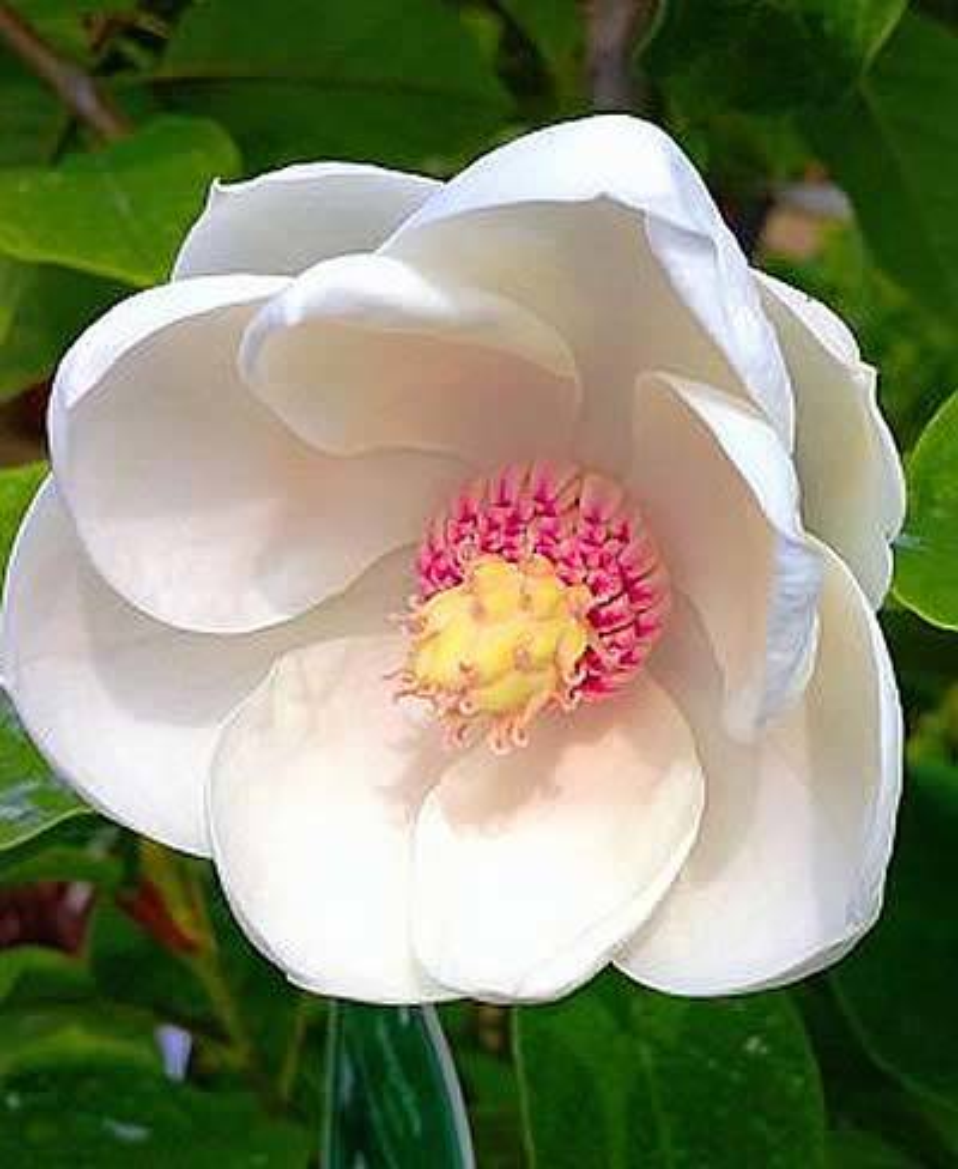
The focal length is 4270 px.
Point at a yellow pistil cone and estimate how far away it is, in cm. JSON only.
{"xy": [499, 647], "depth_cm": 45.0}
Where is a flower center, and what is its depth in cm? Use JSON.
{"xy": [530, 600], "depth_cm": 45.7}
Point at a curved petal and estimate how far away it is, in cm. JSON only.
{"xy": [784, 815], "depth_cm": 44.9}
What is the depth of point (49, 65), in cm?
59.3
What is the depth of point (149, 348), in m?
0.444
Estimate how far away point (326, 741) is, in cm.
46.8
